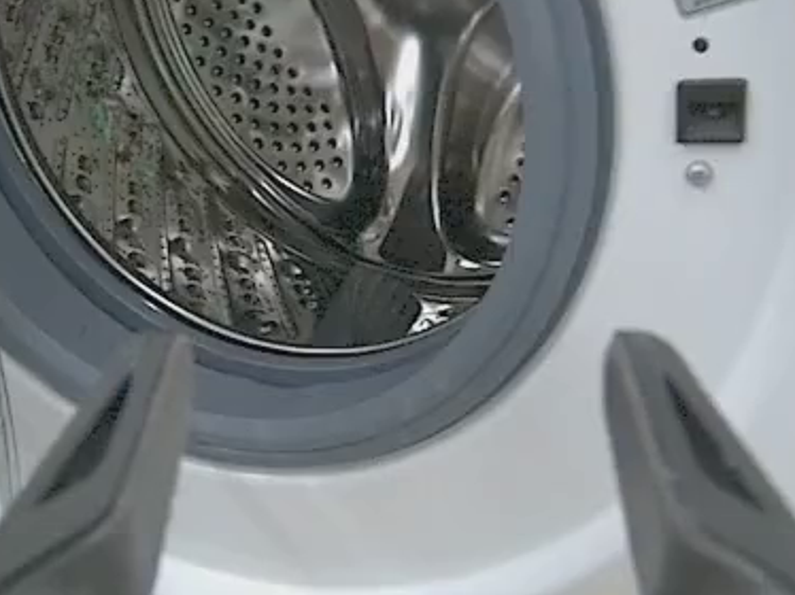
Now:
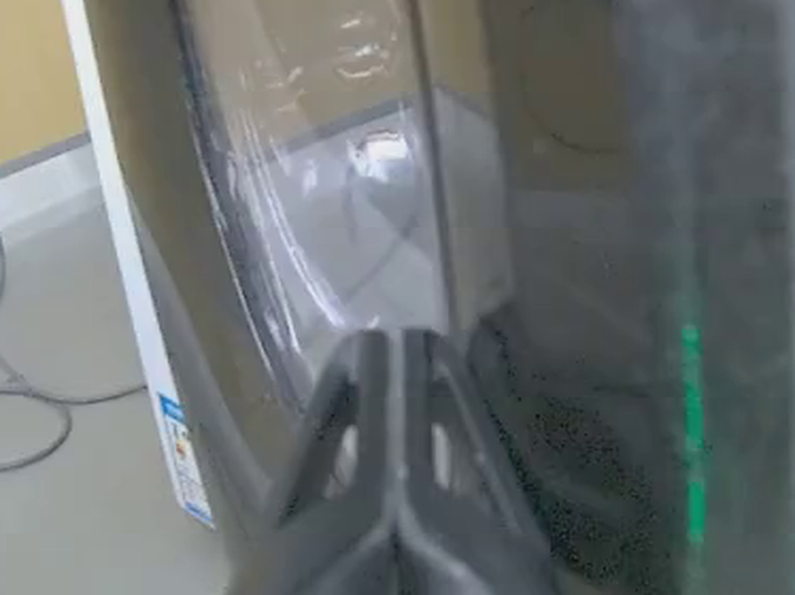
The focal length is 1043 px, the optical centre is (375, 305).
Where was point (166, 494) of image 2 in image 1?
out of view
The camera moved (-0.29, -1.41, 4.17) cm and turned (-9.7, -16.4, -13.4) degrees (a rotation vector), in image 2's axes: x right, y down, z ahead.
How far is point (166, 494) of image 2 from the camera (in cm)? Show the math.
Same point in image 1: out of view, so can't triangulate
Estimated depth: about 82.8 cm
